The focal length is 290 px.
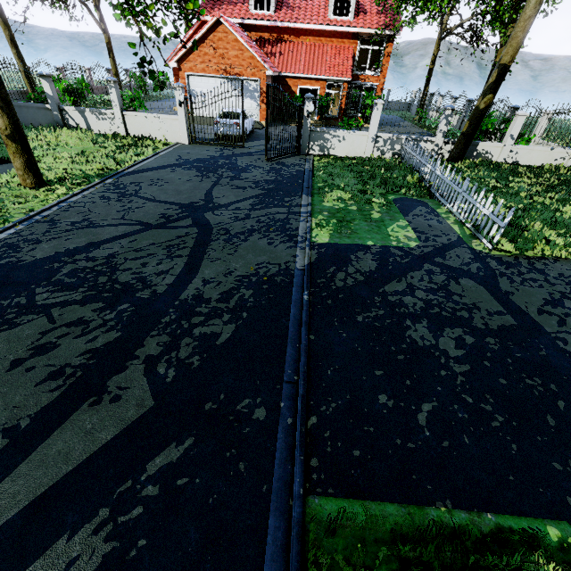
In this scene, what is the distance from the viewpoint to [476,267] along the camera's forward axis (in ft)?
21.1

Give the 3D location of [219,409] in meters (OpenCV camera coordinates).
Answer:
(-0.81, 1.52, 3.49)

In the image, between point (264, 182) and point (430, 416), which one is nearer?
point (430, 416)

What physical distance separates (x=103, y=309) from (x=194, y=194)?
560 centimetres

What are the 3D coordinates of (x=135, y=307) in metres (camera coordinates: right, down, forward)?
(-2.54, 0.37, 4.83)

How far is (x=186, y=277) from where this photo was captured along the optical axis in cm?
562

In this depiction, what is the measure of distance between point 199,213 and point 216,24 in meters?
17.6

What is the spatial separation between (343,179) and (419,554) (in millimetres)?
10946

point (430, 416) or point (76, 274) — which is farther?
point (76, 274)

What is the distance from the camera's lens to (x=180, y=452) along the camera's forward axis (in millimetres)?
3076

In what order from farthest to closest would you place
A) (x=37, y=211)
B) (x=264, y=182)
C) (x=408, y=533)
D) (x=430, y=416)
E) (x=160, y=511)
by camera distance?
(x=264, y=182)
(x=37, y=211)
(x=430, y=416)
(x=160, y=511)
(x=408, y=533)

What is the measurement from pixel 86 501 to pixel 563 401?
564 cm

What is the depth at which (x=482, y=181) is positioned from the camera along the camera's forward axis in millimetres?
11305

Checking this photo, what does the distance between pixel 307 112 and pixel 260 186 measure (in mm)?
6189

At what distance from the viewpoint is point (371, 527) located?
2547 mm

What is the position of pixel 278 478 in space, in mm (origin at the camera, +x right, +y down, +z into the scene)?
(-69, 2005, 2963)

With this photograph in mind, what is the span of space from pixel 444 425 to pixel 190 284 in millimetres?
4564

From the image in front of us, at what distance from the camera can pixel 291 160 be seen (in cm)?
1370

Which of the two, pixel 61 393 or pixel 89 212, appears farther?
pixel 89 212

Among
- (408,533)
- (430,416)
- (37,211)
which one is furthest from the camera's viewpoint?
(37,211)

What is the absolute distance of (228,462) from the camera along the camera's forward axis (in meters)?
3.04

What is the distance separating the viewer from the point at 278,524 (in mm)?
2666

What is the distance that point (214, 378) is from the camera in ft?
12.6
